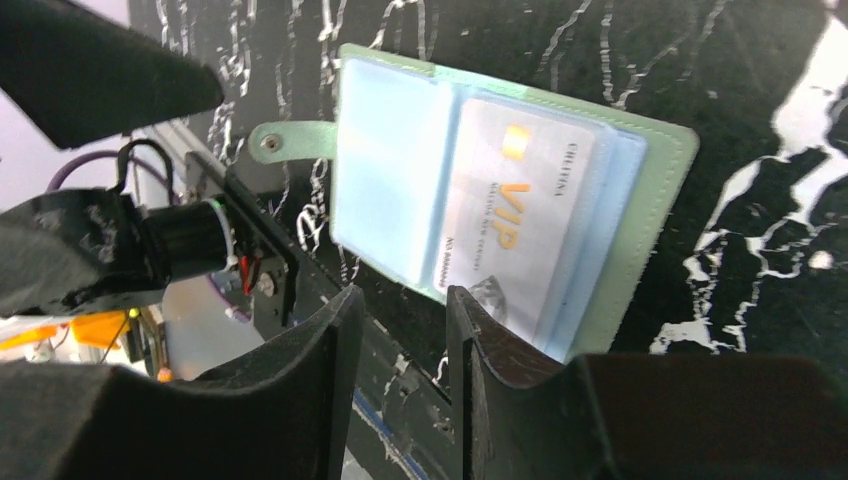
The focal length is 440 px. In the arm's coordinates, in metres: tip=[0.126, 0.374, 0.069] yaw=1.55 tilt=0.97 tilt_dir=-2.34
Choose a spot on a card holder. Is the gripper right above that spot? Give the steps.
Card holder: pixel (507, 182)
Going straight down, the gripper lands at: (478, 268)
Gap right in the image: about 0.012 m
Gap up in the image: about 0.037 m
Image right, in the arm's axes = (cos(yaw), sin(yaw)) = (cos(1.55), sin(1.55)) = (0.021, 1.000)
Image up, in the arm's axes = (-sin(yaw), cos(yaw)) = (-1.000, 0.021)
Move = gap right * image right + gap up * image up = 0.012 * (0.021, 1.000) + 0.037 * (-1.000, 0.021) = (-0.037, 0.013) m
New position = tip + move = (0.126, 0.374) + (-0.037, 0.013) = (0.089, 0.387) m
Distance to move = sqrt((-0.037)^2 + 0.013^2) = 0.039 m
Lined up (within 0.02 m)? 0.039 >= 0.02, so no
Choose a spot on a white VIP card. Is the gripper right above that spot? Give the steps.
White VIP card: pixel (522, 154)
Going straight down, the gripper lands at: (478, 268)
Gap right in the image: about 0.018 m
Gap up in the image: about 0.047 m
Image right, in the arm's axes = (cos(yaw), sin(yaw)) = (cos(1.55), sin(1.55)) = (0.021, 1.000)
Image up, in the arm's axes = (-sin(yaw), cos(yaw)) = (-1.000, 0.021)
Move = gap right * image right + gap up * image up = 0.018 * (0.021, 1.000) + 0.047 * (-1.000, 0.021) = (-0.047, 0.019) m
New position = tip + move = (0.126, 0.374) + (-0.047, 0.019) = (0.079, 0.393) m
Distance to move = sqrt((-0.047)^2 + 0.019^2) = 0.051 m
Lined up (within 0.02 m)? 0.051 >= 0.02, so no
